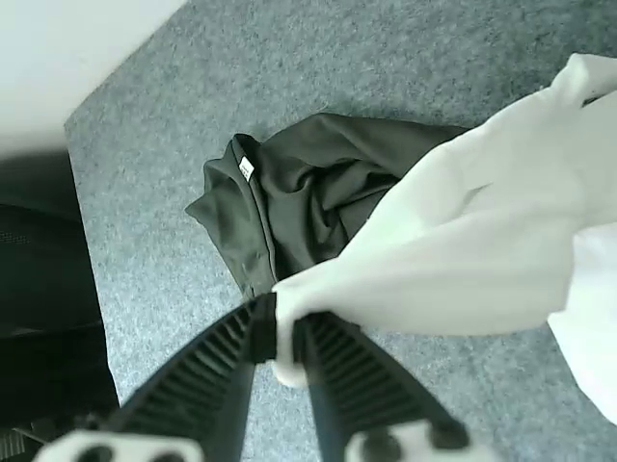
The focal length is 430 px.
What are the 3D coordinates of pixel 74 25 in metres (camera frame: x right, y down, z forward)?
(-0.233, -0.208, 0.438)

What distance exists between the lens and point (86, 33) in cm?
45.0

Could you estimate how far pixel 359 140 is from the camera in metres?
0.295

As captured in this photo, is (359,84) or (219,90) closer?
(359,84)

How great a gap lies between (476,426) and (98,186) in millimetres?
460

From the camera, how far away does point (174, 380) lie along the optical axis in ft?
0.304

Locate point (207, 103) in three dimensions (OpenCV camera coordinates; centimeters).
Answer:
(-9.6, -12.5, 42.3)

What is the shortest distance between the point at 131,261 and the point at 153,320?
0.072 meters

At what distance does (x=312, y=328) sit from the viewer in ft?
0.378

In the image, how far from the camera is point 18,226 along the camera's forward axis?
0.503 meters

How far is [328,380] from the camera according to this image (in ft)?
0.316

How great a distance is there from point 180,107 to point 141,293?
0.200m

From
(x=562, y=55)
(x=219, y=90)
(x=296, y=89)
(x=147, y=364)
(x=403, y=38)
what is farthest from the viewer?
(x=147, y=364)

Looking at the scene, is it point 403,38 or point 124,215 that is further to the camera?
point 124,215

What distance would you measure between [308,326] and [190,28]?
0.416m

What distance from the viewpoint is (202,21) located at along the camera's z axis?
1.418 ft

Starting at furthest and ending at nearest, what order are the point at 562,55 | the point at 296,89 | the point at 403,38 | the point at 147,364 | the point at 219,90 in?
the point at 147,364, the point at 219,90, the point at 296,89, the point at 403,38, the point at 562,55

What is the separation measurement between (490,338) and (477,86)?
0.167 m

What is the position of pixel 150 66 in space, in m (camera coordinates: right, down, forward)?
(-0.169, -0.179, 0.473)

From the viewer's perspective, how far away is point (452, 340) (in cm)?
29.6

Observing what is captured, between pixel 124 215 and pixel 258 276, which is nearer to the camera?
pixel 258 276

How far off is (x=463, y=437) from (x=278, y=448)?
0.333 metres

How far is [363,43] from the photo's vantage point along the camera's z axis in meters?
0.336
